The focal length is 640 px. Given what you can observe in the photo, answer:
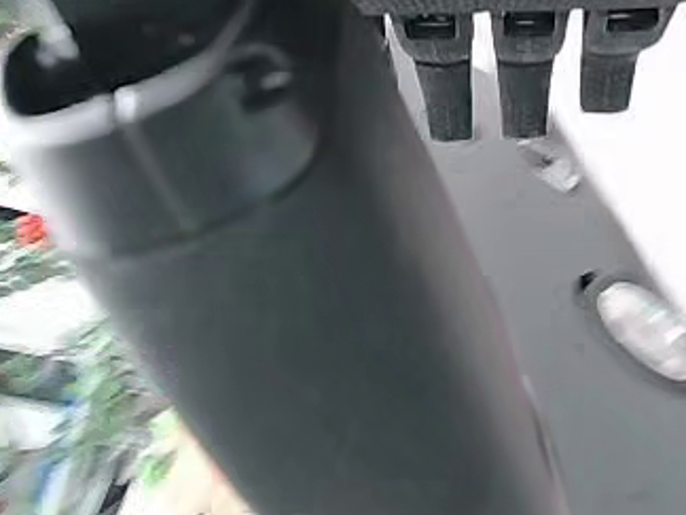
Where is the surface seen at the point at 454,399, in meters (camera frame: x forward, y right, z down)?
(0.075, 0.013, 0.016)

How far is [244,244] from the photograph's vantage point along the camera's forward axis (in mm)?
61

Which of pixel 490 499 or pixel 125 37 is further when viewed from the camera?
pixel 490 499

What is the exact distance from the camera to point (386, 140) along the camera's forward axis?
2.49 inches

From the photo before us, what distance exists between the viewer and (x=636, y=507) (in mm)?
572

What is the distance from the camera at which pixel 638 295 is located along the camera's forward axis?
0.853 metres

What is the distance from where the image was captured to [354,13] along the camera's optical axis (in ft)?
0.198

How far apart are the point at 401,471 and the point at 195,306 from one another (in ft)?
0.102

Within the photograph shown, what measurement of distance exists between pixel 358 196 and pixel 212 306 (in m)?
0.017

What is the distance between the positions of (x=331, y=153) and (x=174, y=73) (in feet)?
0.048

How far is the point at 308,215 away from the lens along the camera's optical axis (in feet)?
0.198

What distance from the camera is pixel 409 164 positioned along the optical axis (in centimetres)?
6.5

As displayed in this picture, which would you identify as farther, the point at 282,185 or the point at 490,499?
the point at 490,499

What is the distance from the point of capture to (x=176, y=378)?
0.071m

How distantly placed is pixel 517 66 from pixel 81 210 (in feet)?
0.325

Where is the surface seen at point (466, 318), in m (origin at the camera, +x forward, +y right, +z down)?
(0.074, 0.014, 0.007)

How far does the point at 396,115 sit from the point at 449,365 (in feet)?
0.095

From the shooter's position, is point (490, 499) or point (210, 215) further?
point (490, 499)

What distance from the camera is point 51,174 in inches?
2.31

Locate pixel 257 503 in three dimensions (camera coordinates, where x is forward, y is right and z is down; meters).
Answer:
(0.080, -0.009, 0.028)

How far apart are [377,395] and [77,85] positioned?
0.138ft
